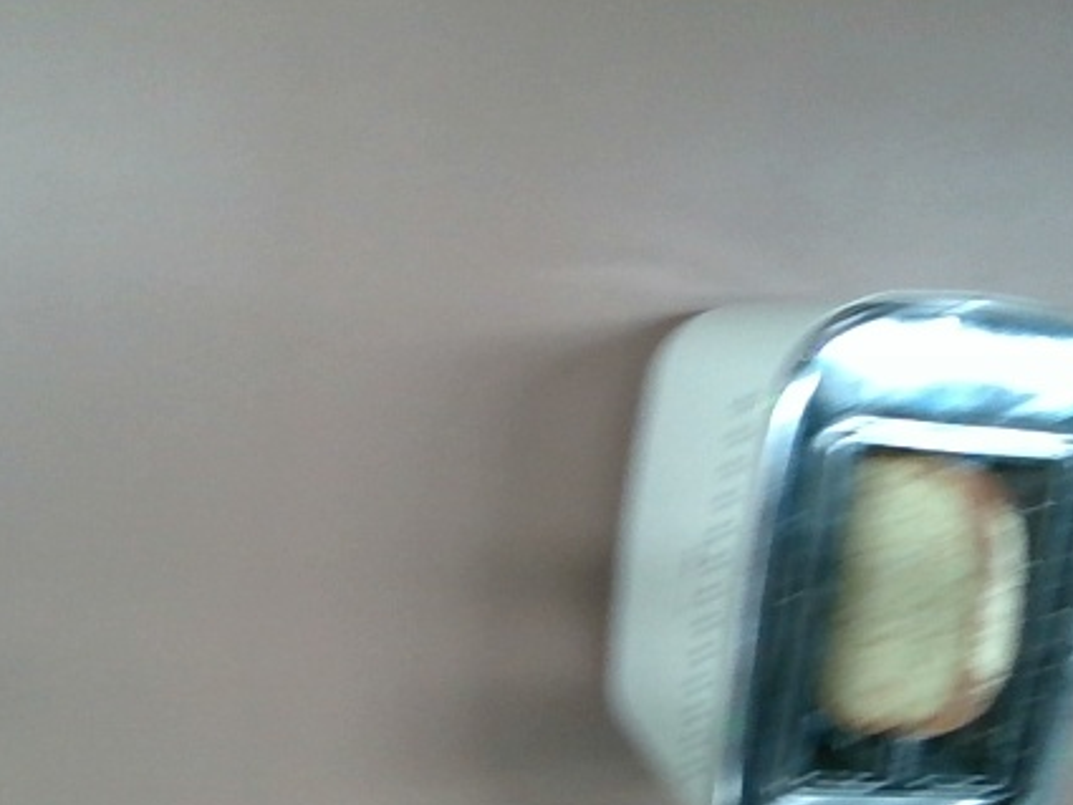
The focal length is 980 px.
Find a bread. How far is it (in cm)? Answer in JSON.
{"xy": [930, 594], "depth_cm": 38.1}
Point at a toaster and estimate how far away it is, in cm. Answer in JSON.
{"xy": [685, 589], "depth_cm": 44.4}
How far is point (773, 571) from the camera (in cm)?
37.5
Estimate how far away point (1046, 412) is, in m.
0.37
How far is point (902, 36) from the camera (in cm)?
51.2
